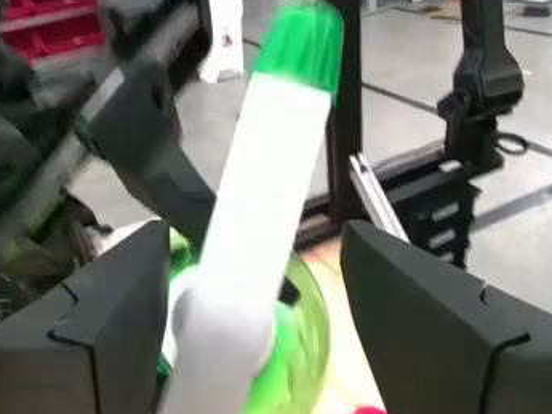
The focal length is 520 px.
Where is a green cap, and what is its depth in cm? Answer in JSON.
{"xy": [301, 48], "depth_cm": 8.6}
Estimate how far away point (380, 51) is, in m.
4.242
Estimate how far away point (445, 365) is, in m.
0.067
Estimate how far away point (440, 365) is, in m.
0.069
